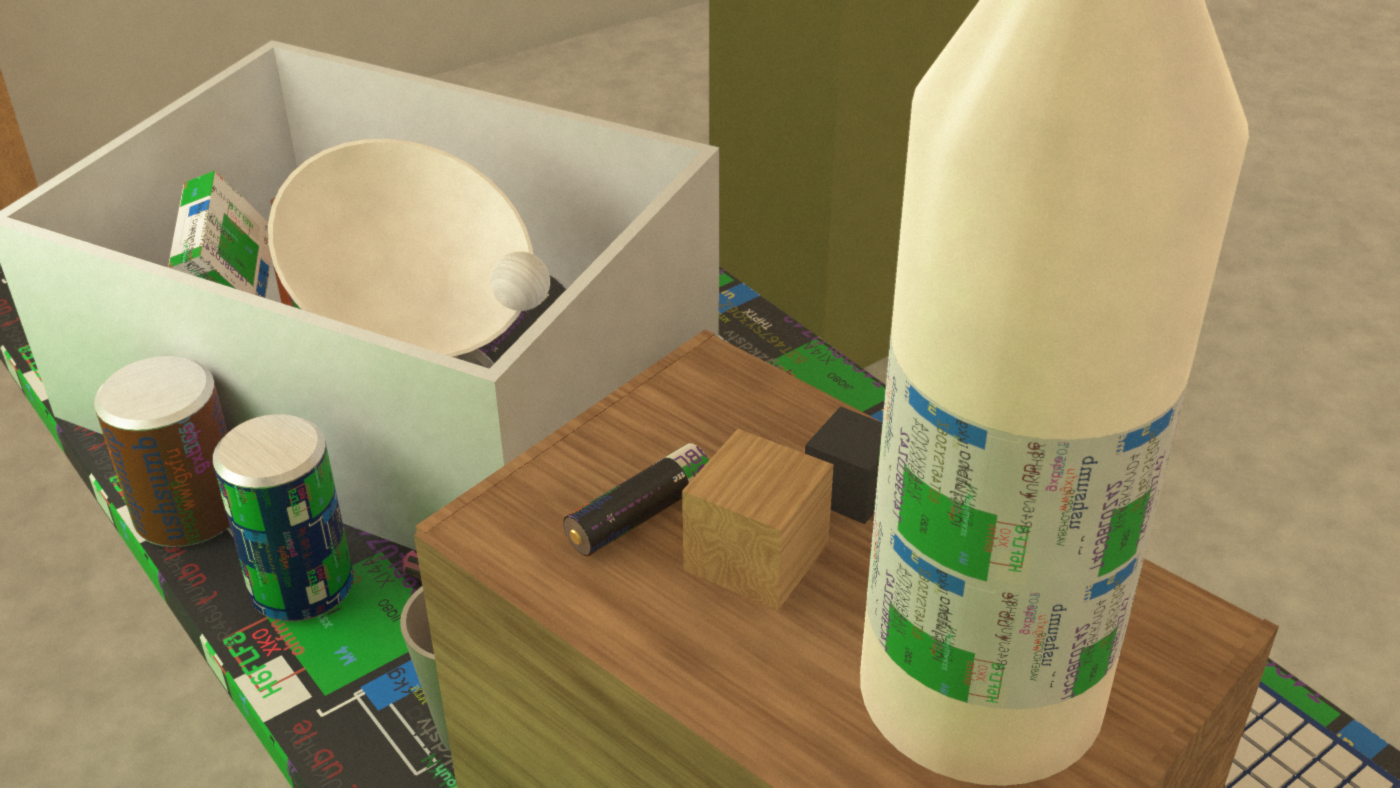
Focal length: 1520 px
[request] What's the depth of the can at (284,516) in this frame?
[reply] Maybe 902 millimeters.
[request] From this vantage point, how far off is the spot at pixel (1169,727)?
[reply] Roughly 537 millimeters.
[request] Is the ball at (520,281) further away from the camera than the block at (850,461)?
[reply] Yes
